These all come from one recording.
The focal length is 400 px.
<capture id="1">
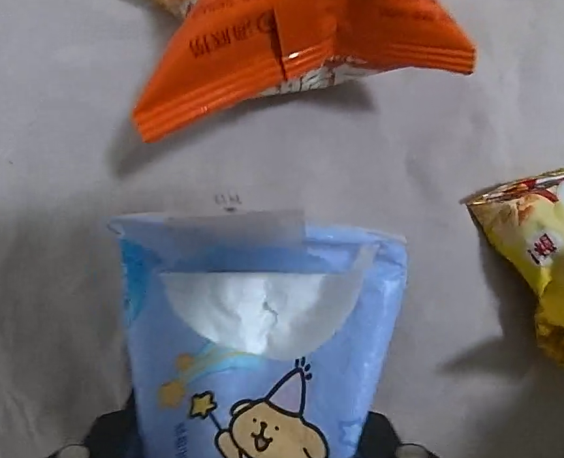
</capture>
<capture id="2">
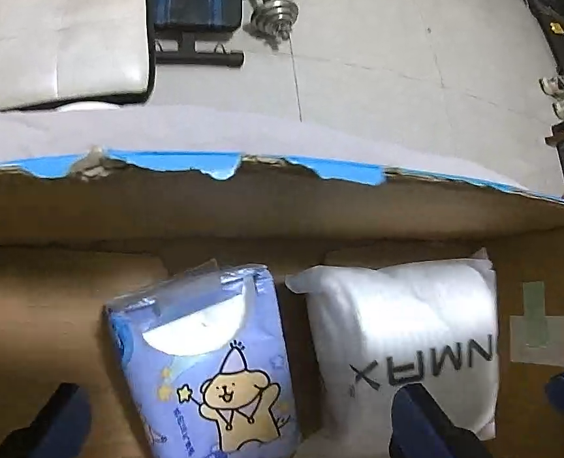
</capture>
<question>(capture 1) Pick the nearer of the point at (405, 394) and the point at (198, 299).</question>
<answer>the point at (198, 299)</answer>
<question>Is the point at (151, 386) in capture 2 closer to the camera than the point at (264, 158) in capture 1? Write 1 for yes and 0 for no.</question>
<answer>0</answer>
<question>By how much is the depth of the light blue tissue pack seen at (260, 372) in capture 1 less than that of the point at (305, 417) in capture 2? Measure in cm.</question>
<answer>11.8 cm</answer>
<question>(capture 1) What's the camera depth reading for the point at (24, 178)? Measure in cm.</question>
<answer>10.1 cm</answer>
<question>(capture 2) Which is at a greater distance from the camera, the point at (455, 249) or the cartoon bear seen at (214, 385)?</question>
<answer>the point at (455, 249)</answer>
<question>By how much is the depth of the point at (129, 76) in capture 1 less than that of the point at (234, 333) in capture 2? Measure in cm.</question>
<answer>6.0 cm</answer>
